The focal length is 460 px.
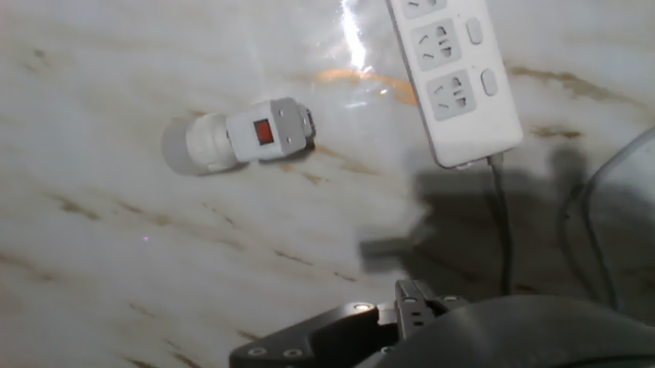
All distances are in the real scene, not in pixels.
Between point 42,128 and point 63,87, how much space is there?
0.046m

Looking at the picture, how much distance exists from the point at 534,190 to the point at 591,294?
4.38 inches

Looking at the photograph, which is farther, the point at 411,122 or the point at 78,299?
the point at 78,299

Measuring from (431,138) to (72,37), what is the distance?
33.6 centimetres

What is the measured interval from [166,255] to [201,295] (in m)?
0.053

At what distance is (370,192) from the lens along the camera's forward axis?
1.392 feet

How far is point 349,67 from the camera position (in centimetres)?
40.7

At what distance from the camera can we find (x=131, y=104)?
0.430 m

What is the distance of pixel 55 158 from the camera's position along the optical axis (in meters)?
0.446

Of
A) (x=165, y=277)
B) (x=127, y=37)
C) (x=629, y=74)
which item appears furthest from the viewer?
(x=165, y=277)

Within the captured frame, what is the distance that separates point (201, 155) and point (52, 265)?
22.2 cm

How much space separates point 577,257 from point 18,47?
0.547 m

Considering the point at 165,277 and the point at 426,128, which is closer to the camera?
the point at 426,128

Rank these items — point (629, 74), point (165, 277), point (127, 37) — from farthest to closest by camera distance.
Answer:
point (165, 277), point (127, 37), point (629, 74)

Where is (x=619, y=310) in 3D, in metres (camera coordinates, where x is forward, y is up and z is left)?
(0.423, -0.113, -0.260)

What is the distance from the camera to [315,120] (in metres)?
0.418

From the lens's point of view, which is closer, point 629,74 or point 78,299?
point 629,74

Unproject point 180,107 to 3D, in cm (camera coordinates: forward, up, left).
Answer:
(42.7, 7.2, 14.1)

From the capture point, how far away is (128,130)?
43.5cm

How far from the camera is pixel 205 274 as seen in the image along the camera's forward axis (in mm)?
455

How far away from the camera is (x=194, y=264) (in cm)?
45.3

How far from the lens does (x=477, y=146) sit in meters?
0.379

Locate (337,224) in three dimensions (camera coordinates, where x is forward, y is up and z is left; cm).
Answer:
(43.2, -3.6, -0.3)
